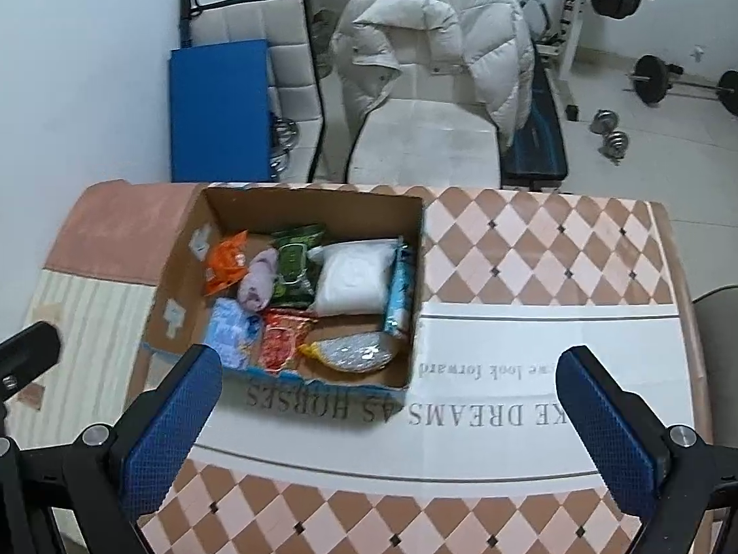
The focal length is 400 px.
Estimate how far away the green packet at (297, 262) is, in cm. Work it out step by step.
Actual size ≈ 12.0 cm
Edges: (296, 308), (298, 227)
Size in the image = √((298 - 296)² + (308 - 227)²) = 81 px
Depth = focal length · actual size / size in the image = 400 · 12.0 / 81 = 59.3 cm
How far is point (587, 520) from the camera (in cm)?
38.0
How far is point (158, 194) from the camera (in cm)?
70.8
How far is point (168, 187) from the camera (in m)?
0.716
